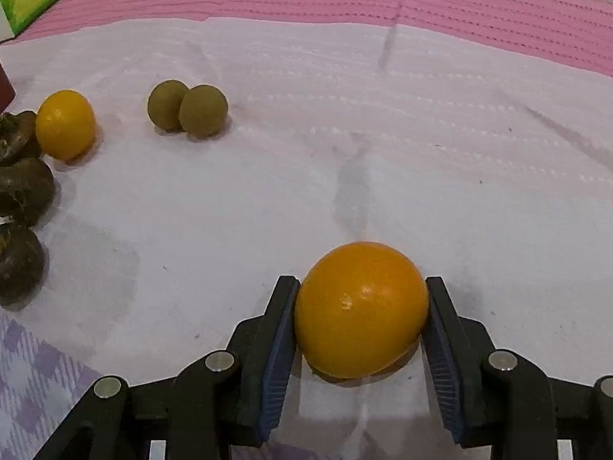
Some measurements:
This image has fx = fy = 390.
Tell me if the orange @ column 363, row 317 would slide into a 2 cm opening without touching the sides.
Nope.
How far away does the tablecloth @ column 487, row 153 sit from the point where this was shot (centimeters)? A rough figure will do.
17 cm.
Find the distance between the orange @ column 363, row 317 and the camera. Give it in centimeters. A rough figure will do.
9 cm.
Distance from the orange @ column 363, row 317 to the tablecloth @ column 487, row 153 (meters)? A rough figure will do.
0.11 m.
